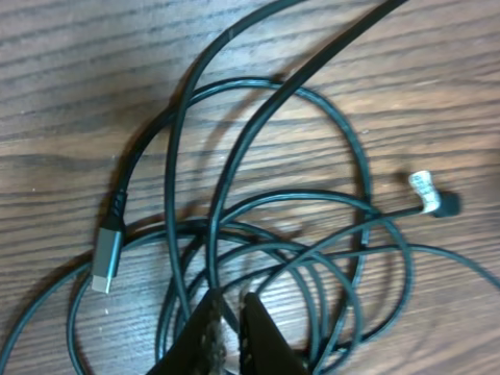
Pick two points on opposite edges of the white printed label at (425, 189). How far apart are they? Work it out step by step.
Actual size ~ 2.0 cm
Edge pixels: (417, 171), (434, 209)
Size in pixels = sqrt((434 - 417)**2 + (209 - 171)**2) = 42 px
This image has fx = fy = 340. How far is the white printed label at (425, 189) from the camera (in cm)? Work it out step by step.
Distance from the camera = focal length * actual size / size in pixels = 340 * 2.0 / 42 = 16.2 cm
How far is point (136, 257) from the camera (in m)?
0.155
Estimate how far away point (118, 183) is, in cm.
14.0
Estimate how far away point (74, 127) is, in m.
0.134
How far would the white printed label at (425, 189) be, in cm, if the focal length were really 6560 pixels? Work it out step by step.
Distance from the camera = focal length * actual size / size in pixels = 6560 * 2.0 / 42 = 312.4 cm
